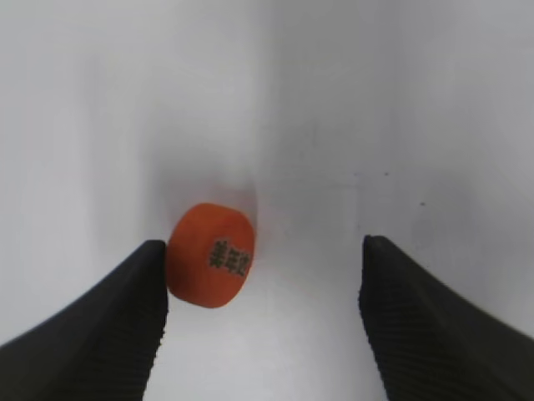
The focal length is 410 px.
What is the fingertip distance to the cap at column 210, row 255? Approximately 2 cm
